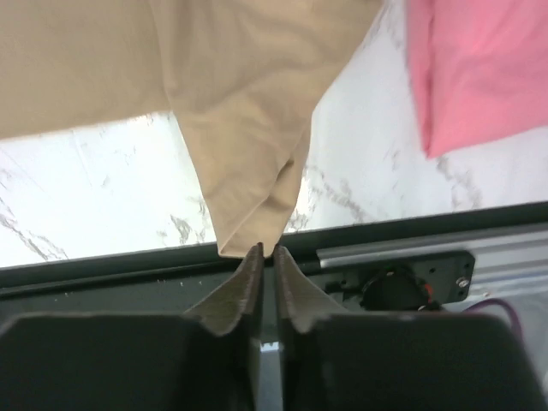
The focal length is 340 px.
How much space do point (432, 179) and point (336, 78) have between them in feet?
0.468

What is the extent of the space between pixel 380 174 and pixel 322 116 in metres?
0.083

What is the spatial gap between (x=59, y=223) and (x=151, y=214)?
8.9cm

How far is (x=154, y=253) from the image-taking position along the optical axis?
13.70 inches

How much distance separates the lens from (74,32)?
0.809ft

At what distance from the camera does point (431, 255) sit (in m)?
0.370

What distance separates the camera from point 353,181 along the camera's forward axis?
324 millimetres

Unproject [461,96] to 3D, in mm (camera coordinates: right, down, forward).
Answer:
(154, -90, 270)

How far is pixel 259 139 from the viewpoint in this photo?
0.268 meters

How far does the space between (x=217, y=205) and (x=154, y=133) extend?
83 millimetres

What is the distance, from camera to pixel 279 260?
12.3 centimetres

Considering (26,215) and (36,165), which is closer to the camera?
(36,165)

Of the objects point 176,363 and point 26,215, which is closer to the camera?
point 176,363

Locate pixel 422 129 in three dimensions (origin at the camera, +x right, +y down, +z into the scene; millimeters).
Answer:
(135, -69, 299)

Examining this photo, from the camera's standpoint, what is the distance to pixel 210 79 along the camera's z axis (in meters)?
0.256

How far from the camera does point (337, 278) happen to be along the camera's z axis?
0.370 meters

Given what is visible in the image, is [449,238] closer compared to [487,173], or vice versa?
[487,173]
